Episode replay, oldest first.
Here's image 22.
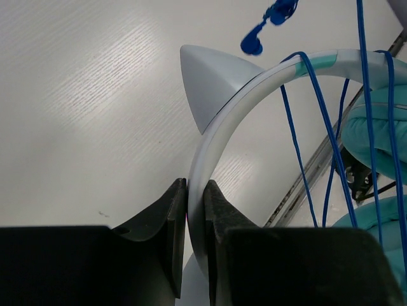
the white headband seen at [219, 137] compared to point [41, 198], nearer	The white headband seen at [219, 137].
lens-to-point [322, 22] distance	45 cm.
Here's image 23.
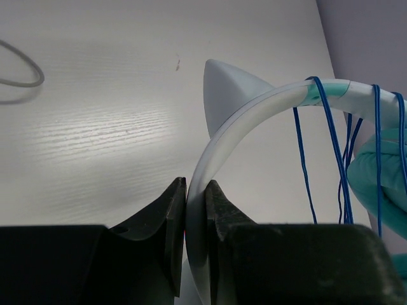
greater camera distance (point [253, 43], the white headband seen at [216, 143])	Point [253, 43].
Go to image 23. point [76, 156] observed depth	26 cm.
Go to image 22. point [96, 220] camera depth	30 cm.
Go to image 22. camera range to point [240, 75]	13 cm.
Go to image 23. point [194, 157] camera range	35 cm.
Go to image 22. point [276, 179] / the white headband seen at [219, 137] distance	30 cm.
